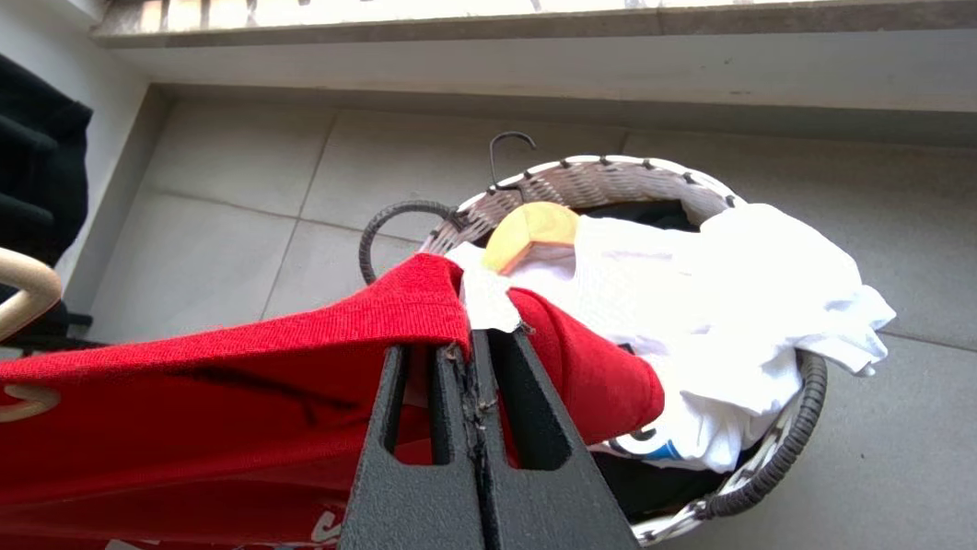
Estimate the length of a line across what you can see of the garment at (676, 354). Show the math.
Physical span: about 19.9 cm
Opposite edges: (666, 230), (686, 467)
Span in the image = sqrt((686 - 666)^2 + (467 - 230)^2) = 238 px
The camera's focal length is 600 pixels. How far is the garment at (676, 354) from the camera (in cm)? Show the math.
Distance = focal length * physical span / span in the image = 600 * 19.9 / 238 = 50.2 cm
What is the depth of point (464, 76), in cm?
96.2
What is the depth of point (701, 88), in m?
0.788
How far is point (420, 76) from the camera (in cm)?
100.1
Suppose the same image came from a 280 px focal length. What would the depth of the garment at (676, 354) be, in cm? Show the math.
Distance = focal length * physical span / span in the image = 280 * 19.9 / 238 = 23.4 cm
